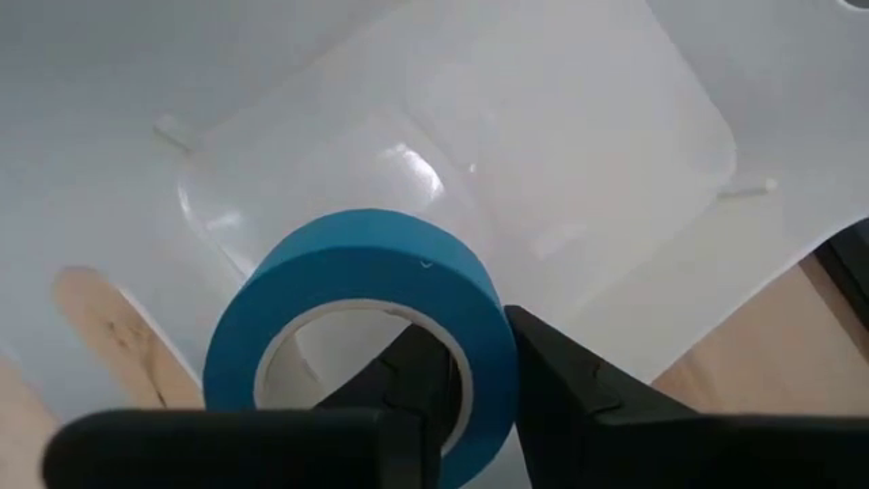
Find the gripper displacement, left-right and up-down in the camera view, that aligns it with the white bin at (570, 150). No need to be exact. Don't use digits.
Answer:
Right: thirty-eight millimetres; up: thirty-two millimetres.
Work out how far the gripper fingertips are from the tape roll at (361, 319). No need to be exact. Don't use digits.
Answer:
Fifty-three millimetres.
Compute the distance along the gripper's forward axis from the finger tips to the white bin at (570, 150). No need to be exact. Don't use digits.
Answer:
Sixty-three millimetres.
